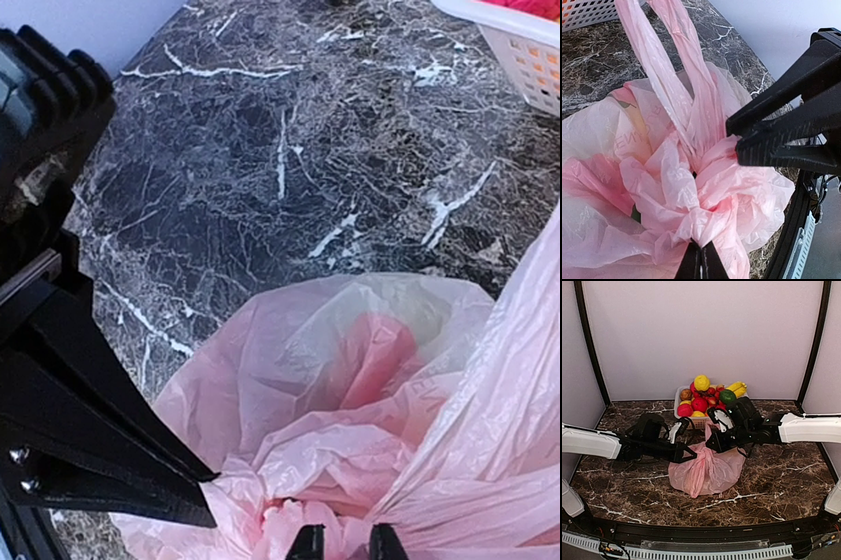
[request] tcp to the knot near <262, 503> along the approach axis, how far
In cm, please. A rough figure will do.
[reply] 2cm
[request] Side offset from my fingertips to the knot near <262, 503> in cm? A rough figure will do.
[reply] left by 2cm
